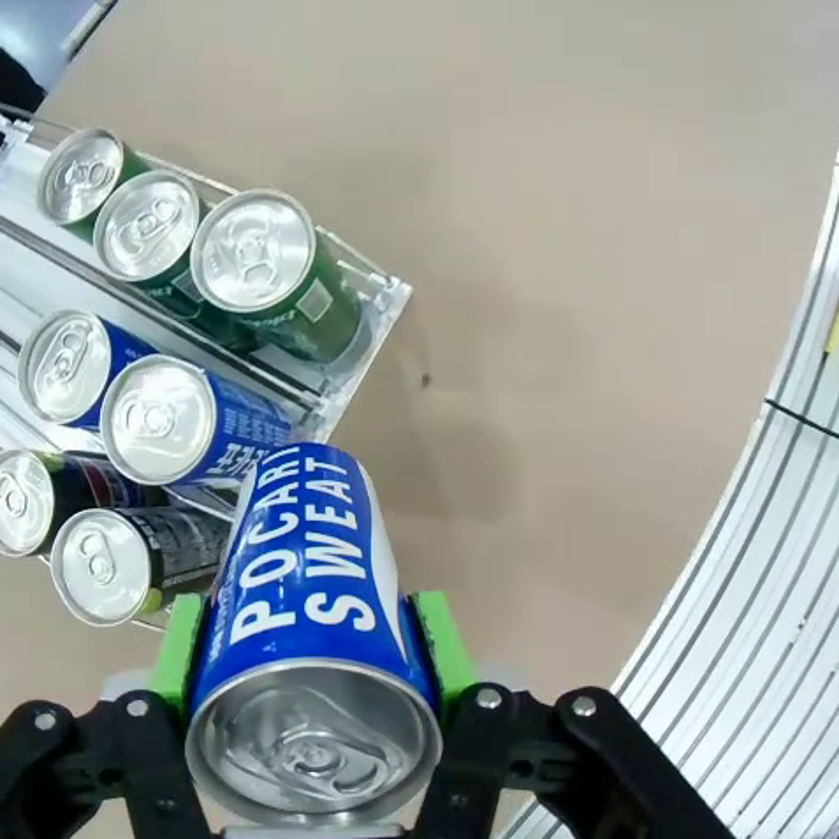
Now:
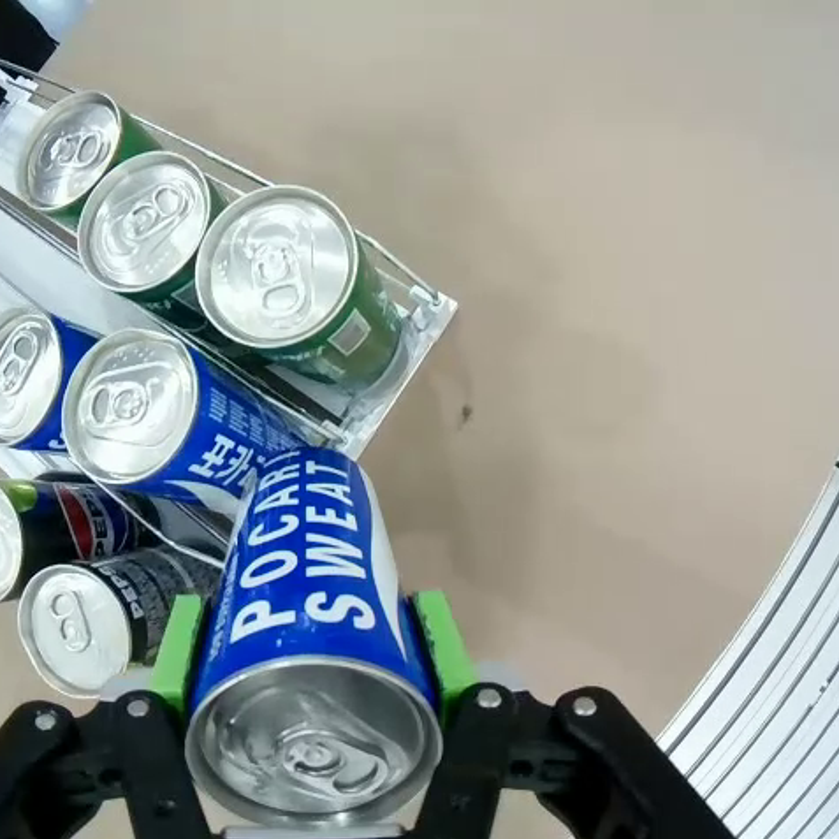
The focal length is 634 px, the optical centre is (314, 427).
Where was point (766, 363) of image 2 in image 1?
[689, 315]
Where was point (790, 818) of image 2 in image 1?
[783, 756]
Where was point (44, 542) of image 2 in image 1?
[70, 503]
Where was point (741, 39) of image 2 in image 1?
[653, 37]
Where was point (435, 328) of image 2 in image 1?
[393, 309]
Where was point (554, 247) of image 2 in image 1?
[492, 233]
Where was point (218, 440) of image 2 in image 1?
moved
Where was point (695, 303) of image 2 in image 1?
[620, 270]
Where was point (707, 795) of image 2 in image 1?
[697, 736]
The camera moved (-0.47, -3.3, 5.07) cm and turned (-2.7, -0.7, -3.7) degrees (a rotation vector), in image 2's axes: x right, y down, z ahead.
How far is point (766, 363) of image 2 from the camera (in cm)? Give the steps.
Match in image 1: (689, 315)
Lens distortion: too large to triangulate
Depth by eye ≈ 27.0 cm
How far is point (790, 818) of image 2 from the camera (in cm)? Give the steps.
Match in image 1: (783, 756)
Lens distortion: too large to triangulate
Depth by eye ≈ 33.7 cm
